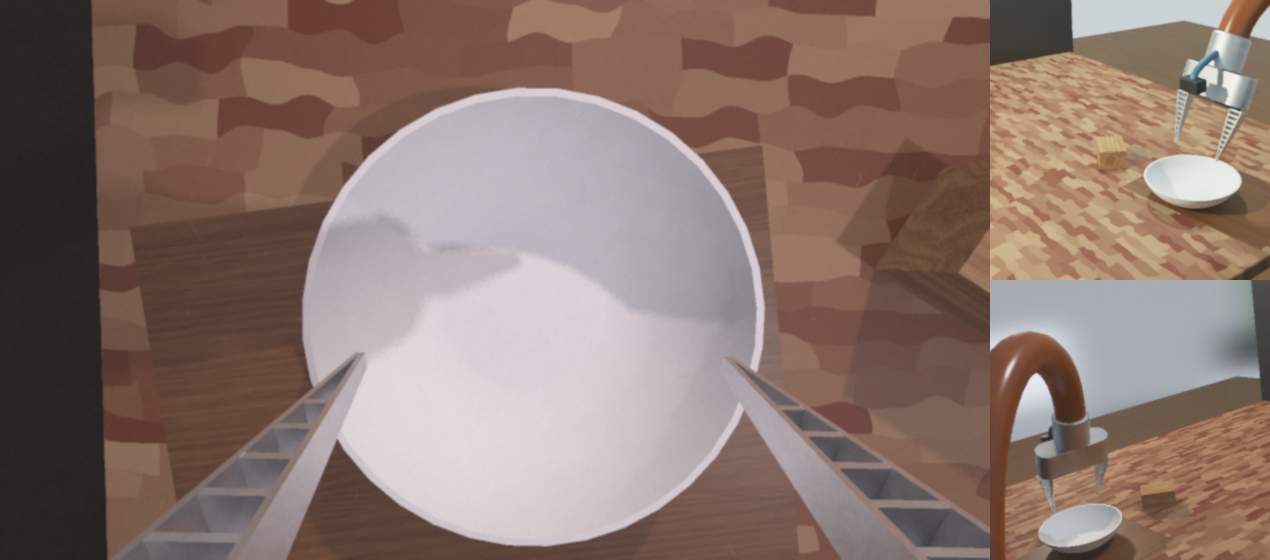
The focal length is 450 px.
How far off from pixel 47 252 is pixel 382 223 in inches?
20.94

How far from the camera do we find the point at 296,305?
22.6 cm

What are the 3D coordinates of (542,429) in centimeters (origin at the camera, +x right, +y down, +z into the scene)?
(2.3, 7.3, 21.9)

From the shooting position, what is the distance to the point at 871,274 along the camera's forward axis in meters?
0.222

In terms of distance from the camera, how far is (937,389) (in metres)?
0.226

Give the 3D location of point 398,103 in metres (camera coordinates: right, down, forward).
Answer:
(-0.047, -0.086, 0.220)

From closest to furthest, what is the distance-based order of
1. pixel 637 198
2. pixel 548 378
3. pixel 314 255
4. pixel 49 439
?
1. pixel 314 255
2. pixel 637 198
3. pixel 548 378
4. pixel 49 439

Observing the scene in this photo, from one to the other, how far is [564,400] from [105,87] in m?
0.273

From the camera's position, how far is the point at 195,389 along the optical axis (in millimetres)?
229

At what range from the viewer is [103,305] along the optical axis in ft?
0.745

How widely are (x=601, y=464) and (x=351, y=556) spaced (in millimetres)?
140

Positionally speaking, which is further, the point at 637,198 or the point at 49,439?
the point at 49,439

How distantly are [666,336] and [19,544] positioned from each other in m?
0.684

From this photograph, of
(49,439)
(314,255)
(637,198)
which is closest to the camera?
(314,255)

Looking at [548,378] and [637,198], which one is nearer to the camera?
[637,198]

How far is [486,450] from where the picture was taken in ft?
0.699

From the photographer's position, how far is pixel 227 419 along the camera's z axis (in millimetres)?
230

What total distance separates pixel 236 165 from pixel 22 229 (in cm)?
43.9

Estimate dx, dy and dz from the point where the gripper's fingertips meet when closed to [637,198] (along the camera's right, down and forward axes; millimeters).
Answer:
(50, -60, 73)

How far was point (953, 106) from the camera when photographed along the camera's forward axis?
0.217m

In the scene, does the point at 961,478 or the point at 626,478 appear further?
the point at 961,478

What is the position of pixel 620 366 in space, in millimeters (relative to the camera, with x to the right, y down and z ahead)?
(61, 42, 220)

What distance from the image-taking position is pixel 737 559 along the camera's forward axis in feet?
0.759

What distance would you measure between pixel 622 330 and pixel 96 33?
11.62 inches

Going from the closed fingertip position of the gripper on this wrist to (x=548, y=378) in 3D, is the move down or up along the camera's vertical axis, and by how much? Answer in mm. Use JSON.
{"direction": "down", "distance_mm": 25}

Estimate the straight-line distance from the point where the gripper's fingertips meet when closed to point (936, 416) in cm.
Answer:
23.4

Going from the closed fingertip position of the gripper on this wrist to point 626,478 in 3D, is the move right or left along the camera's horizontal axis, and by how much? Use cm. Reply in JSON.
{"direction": "right", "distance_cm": 4.4}
